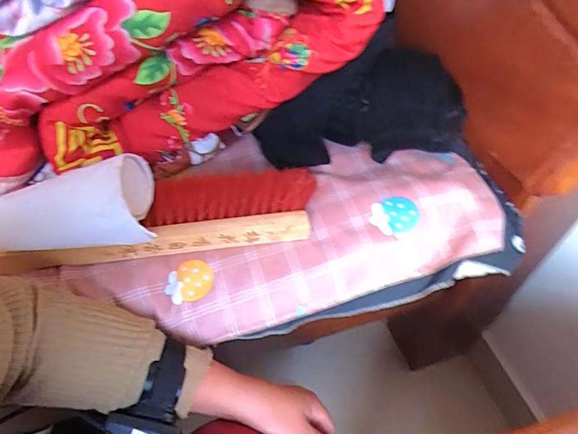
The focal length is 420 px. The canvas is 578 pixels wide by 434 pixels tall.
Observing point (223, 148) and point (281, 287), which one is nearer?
point (281, 287)

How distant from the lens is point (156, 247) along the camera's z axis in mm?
435

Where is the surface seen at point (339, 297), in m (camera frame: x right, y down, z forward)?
(0.052, 0.084, 0.442)

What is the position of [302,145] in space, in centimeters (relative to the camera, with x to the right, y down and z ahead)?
(1.7, -9.1, 54.0)

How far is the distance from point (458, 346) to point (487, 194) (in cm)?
48.7

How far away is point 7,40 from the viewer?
1.428 ft

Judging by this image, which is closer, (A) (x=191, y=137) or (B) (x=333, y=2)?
(B) (x=333, y=2)

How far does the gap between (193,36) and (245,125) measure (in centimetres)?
12.9

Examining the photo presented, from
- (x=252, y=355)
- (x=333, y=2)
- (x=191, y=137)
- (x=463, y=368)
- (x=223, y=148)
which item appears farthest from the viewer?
(x=463, y=368)

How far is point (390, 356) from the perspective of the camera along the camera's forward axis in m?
0.843

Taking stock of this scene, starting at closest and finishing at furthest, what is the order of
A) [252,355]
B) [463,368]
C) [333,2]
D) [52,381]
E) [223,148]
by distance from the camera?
[52,381]
[333,2]
[223,148]
[252,355]
[463,368]

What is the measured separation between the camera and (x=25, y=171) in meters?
0.458

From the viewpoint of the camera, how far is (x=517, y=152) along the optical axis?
473 millimetres

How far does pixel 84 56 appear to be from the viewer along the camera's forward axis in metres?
0.379

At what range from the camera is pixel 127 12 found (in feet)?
1.284

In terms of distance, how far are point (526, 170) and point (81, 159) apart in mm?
478

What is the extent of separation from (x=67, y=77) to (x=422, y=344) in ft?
2.510

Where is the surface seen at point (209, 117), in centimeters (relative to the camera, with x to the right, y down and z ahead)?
(-8.8, -11.1, 46.3)

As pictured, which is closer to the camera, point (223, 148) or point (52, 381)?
point (52, 381)

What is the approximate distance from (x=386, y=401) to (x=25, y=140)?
735mm

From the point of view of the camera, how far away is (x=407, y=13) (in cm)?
57.1

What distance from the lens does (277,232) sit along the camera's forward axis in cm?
44.2

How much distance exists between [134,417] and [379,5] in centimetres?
44.5
